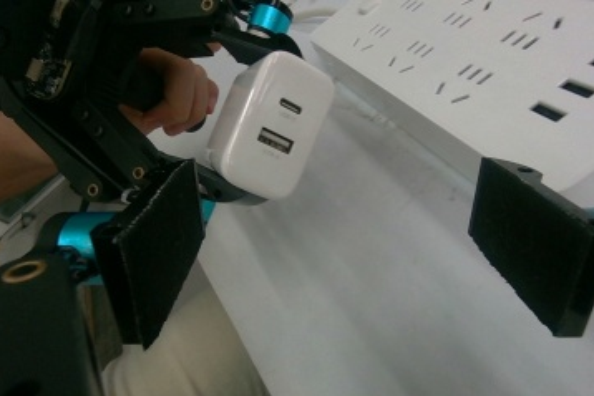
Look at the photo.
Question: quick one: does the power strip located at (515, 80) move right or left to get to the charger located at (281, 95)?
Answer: left

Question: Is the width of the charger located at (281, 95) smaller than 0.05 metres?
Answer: yes

